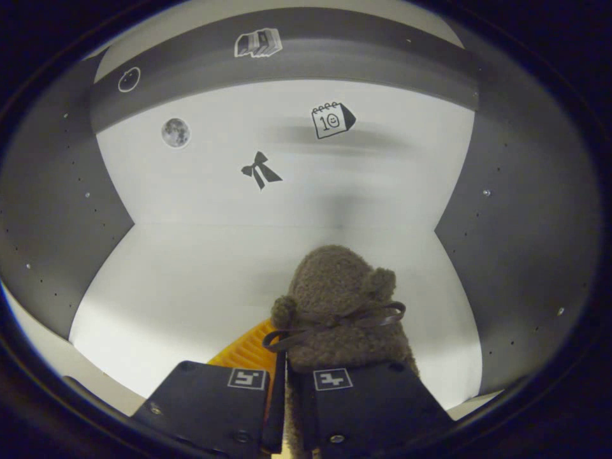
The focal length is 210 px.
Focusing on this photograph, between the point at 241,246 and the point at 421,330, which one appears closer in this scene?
the point at 421,330

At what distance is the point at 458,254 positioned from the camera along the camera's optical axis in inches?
8.09

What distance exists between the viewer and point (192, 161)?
0.628ft

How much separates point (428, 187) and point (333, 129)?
141 mm

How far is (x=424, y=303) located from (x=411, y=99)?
0.24 meters

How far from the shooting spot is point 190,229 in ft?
0.86

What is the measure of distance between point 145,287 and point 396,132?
0.34m

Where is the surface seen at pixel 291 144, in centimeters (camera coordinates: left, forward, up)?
(1.4, 18.2, 9.4)

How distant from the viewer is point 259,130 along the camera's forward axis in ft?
0.56

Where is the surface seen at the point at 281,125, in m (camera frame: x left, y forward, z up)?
(0.021, 0.166, 0.111)

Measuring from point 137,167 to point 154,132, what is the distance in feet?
0.22

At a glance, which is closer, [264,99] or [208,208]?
[264,99]

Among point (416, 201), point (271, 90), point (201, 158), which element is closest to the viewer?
point (271, 90)

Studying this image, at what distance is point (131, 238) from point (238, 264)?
8.46 inches

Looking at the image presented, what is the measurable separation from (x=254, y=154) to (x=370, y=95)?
0.437ft

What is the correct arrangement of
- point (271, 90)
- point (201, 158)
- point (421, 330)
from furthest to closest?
point (201, 158) > point (421, 330) > point (271, 90)

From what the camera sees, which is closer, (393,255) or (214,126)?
(214,126)

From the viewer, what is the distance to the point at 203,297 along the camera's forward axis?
183 mm

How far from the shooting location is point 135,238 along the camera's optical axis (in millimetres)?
244

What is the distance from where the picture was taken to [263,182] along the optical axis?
8.58 inches

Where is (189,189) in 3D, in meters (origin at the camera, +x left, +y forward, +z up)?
(0.146, 0.221, 0.059)

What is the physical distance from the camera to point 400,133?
6.49 inches

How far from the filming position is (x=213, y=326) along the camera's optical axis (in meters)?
0.16
